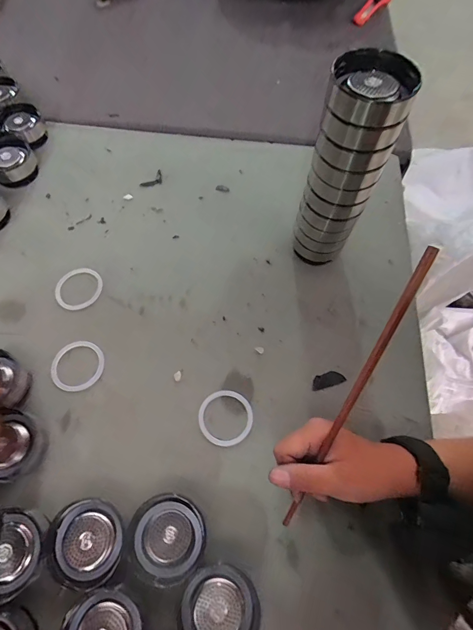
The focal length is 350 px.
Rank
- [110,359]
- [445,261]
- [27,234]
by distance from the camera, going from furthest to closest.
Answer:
[445,261]
[27,234]
[110,359]

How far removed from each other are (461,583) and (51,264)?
523 millimetres

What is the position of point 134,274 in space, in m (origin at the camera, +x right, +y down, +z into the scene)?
(-0.126, -0.050, 0.429)

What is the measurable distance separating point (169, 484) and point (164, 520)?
32 mm

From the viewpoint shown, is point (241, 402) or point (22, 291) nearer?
point (241, 402)

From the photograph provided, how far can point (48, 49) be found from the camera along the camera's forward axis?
603 mm

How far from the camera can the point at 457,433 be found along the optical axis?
3.313ft

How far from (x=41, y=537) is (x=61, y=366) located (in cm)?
15.8

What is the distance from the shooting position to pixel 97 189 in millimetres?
481

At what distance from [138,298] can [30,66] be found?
0.501 metres

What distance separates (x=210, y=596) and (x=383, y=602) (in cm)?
14.8

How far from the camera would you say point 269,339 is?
15.64 inches

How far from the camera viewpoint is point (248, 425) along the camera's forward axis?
1.168 ft

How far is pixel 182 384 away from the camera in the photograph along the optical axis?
0.373m

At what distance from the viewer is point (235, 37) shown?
2.095ft

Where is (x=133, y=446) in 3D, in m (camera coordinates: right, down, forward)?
(-0.102, 0.130, 0.343)

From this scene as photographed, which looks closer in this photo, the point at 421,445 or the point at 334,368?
the point at 421,445

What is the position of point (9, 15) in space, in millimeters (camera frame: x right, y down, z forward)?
(-435, -574, 665)

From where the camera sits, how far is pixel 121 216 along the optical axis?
0.466 metres

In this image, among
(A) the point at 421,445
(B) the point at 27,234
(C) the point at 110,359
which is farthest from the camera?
(B) the point at 27,234

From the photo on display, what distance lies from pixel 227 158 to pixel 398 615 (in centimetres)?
55.4

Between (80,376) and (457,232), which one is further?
(457,232)

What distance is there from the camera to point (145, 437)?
34.6 centimetres
